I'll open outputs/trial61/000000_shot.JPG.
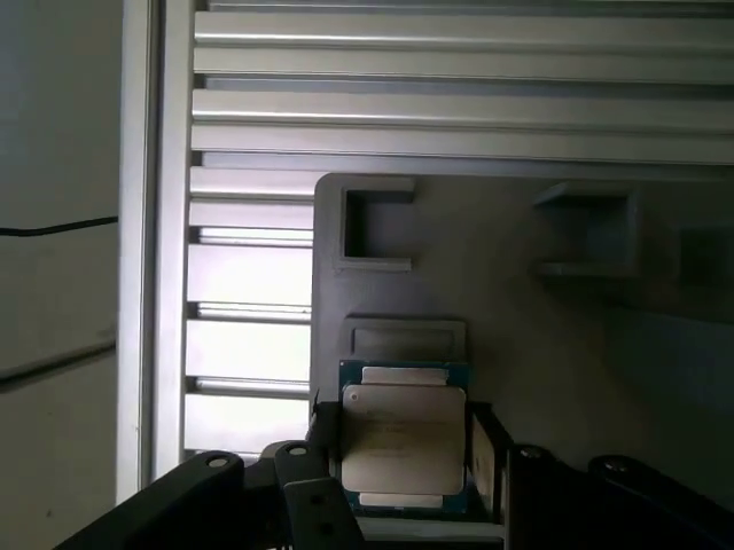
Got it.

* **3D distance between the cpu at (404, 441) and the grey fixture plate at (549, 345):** 4 inches
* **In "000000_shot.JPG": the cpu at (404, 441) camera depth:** 6 inches
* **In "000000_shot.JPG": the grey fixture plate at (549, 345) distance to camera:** 9 inches
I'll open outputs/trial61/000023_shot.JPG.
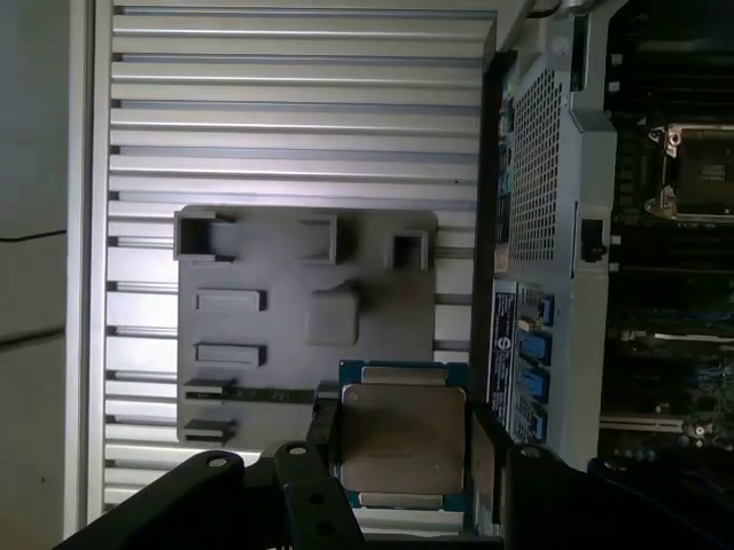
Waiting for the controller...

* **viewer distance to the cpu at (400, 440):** 6 inches
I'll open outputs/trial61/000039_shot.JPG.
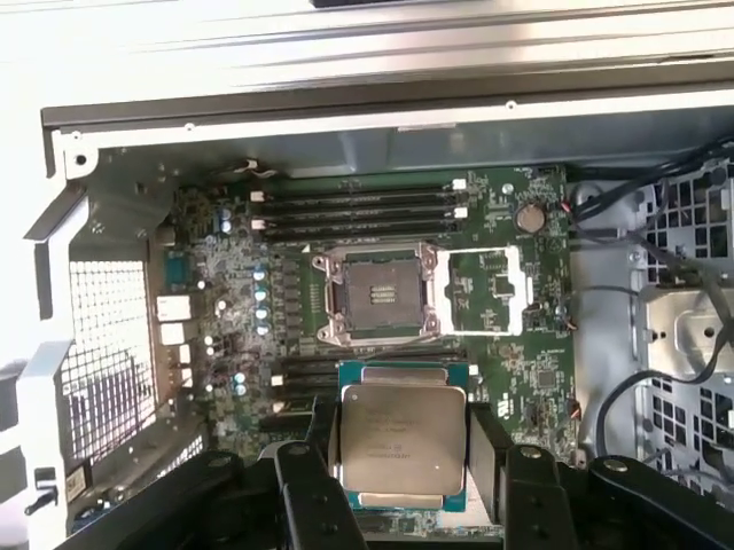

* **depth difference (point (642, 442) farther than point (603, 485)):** 10 inches
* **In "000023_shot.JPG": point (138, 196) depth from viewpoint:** 16 inches
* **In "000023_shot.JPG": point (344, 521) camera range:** 3 inches
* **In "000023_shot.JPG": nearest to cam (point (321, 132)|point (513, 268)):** Point (513, 268)
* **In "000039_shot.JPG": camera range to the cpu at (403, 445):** 6 inches
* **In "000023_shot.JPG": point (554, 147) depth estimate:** 9 inches
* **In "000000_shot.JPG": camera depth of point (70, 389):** 44 inches
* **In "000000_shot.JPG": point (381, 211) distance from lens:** 9 inches
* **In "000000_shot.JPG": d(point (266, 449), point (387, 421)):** 2 inches
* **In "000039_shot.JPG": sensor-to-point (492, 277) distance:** 14 inches
